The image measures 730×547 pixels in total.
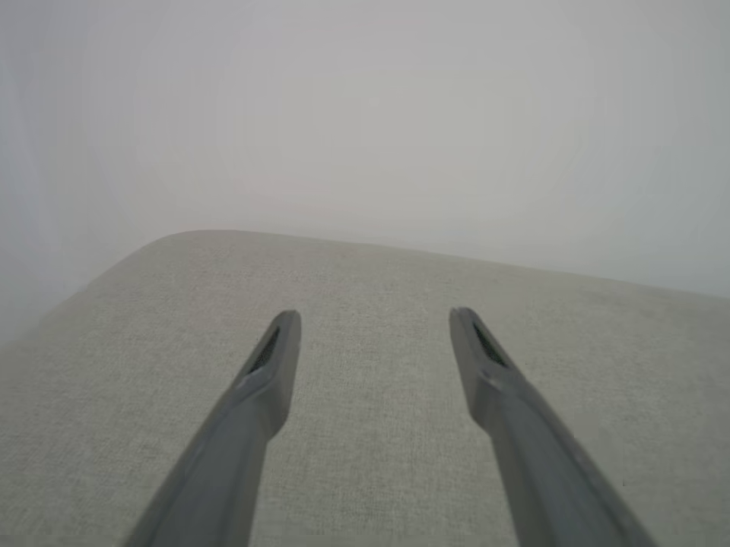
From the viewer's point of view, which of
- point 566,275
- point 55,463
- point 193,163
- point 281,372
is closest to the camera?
point 281,372

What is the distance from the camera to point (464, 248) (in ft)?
2.216

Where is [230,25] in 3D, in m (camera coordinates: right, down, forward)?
(-0.195, -0.359, 0.529)

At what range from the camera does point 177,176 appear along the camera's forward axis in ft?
2.158

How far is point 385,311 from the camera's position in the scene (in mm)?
356

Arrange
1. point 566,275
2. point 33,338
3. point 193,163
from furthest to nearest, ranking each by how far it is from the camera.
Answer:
point 193,163, point 566,275, point 33,338

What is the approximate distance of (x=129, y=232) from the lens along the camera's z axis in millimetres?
722

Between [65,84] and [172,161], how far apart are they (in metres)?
0.203

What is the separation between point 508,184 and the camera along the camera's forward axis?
61.7 centimetres

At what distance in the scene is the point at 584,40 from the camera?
19.78 inches

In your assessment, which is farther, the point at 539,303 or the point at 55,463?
the point at 539,303

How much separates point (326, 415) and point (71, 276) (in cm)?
80.0

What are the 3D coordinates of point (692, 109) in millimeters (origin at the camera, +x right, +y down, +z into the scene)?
(506, -255, 536)

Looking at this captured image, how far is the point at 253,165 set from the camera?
2.084 feet

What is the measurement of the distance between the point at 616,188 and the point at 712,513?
53.4 centimetres

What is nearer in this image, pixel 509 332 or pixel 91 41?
pixel 509 332

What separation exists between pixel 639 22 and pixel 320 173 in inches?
20.32

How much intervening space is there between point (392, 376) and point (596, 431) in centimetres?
14.7

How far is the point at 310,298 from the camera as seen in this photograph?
36.9 centimetres

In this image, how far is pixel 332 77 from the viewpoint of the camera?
1.815ft

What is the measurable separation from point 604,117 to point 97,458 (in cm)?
71.5

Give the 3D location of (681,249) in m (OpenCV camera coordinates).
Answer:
(0.578, -0.043, 0.649)
